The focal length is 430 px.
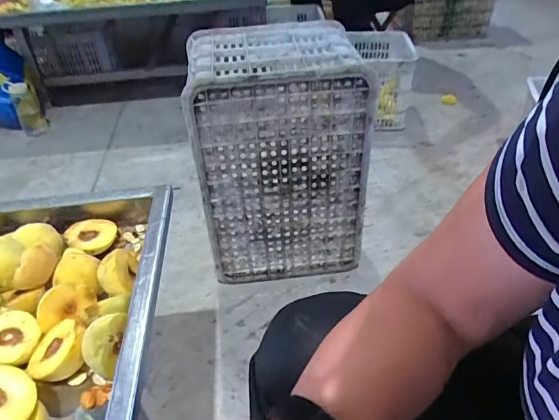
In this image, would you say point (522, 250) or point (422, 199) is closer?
point (522, 250)

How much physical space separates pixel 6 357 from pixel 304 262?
27.22 inches

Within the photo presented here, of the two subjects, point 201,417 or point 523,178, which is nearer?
point 523,178

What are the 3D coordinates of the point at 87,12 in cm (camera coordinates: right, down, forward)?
(-90.5, -93.0, 202.3)

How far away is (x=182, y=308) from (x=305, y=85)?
58.8 centimetres

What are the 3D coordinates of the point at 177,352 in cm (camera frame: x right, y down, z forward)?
(-21.6, 30.3, 91.0)

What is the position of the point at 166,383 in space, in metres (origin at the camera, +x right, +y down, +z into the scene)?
(-0.224, 0.344, 0.851)

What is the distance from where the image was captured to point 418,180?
4.430ft

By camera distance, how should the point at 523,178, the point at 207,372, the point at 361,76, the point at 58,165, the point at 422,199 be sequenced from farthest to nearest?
the point at 58,165 → the point at 422,199 → the point at 207,372 → the point at 361,76 → the point at 523,178

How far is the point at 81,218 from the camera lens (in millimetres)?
605

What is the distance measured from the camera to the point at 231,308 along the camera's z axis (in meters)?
1.00

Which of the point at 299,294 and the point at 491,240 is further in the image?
the point at 299,294

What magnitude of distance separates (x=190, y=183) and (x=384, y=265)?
2.371 feet

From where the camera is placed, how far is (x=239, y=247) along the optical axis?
0.99m

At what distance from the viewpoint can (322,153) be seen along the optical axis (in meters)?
0.85

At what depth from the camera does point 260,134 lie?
2.676ft

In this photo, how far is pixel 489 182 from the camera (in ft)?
0.89

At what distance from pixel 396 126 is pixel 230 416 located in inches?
48.47

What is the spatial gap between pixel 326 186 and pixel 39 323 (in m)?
0.59

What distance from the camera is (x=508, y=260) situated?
258 mm

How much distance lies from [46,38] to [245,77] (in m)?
2.09

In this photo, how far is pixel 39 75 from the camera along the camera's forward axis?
84.53 inches

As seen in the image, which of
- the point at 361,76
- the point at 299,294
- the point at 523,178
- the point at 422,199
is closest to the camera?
the point at 523,178
